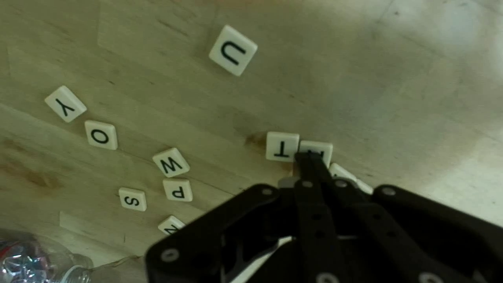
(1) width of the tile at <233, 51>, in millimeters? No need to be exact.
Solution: 19
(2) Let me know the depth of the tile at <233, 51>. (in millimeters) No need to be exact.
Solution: 142
